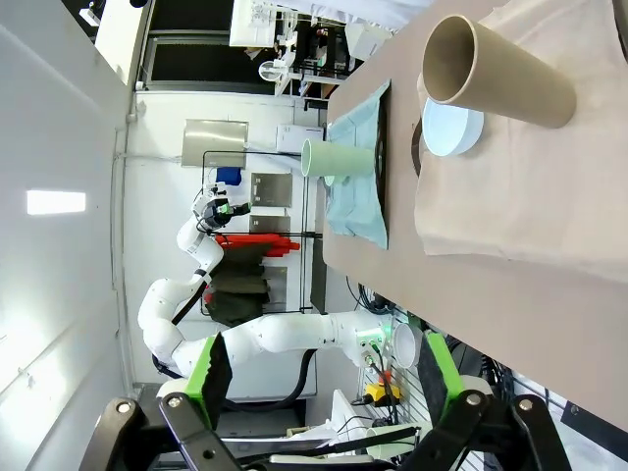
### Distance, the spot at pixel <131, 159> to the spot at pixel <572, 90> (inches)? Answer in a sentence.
It comes to 184.4 inches.

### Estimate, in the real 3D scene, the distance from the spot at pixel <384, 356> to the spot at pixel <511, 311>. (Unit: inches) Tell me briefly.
26.5 inches

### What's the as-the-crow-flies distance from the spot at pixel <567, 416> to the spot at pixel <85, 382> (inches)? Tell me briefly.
Approximately 148.6 inches.

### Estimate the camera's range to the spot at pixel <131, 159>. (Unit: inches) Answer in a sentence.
It's roughly 159.3 inches from the lens.

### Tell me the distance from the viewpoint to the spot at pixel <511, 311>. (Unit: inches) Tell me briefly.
Estimated at 15.8 inches.

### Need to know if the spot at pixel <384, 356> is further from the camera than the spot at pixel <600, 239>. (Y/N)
Y

